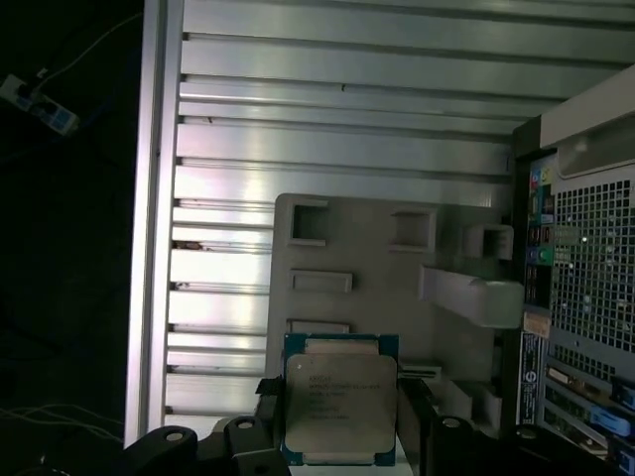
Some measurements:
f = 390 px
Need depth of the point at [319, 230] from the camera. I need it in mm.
369 mm.
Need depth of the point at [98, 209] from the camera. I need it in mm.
1165 mm.
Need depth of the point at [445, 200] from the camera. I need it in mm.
378 mm.
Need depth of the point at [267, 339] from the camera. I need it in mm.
369 mm.
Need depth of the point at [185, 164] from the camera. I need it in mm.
376 mm.
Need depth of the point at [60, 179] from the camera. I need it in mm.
1159 mm.
